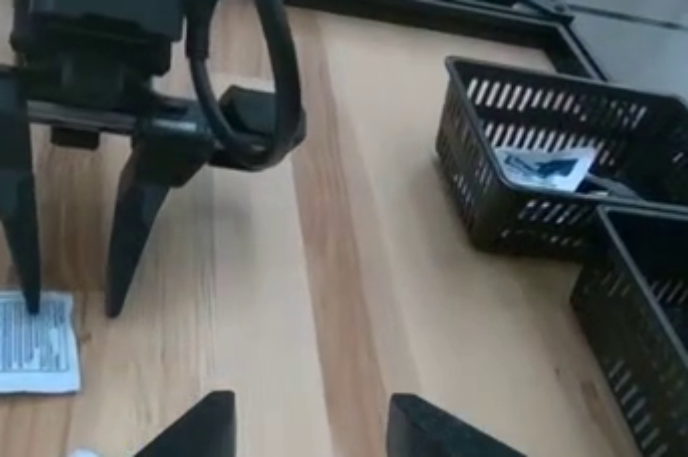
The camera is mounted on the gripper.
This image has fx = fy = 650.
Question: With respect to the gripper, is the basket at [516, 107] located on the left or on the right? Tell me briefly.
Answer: Right, I think.

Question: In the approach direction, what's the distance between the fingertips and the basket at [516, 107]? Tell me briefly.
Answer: 30 cm from the fingertips.

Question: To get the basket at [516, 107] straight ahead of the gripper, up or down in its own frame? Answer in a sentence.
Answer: Shift up.

